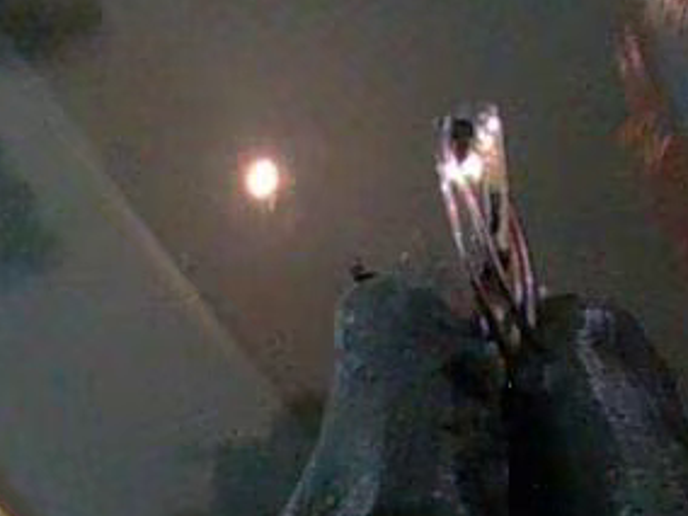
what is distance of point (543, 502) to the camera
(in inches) approximately 2.7 inches
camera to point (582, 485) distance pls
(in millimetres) approximately 68 millimetres
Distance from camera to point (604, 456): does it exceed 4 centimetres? yes
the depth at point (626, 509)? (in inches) approximately 2.5 inches
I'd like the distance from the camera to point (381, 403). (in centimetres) approximately 7.3 centimetres
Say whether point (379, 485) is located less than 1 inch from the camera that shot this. no
